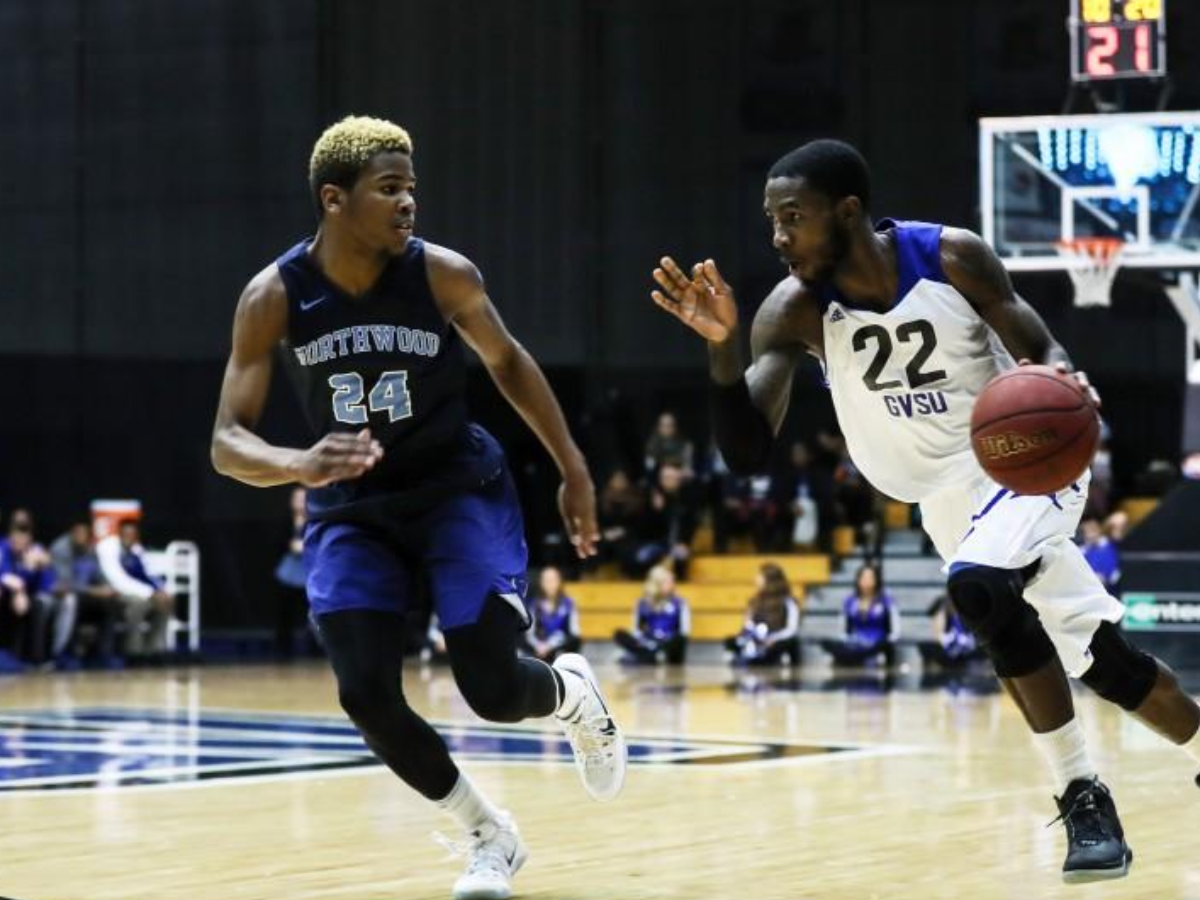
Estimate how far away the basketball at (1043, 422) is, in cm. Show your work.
Opposite edges: (969, 429), (1101, 429)
Actual span ≈ 29.3 cm
Span in pixels = 1101 - 969 = 132 px
Focal length ≈ 2270 px
Depth = focal length * actual span / span in pixels = 2270 * 29.3 / 132 = 503.9 cm
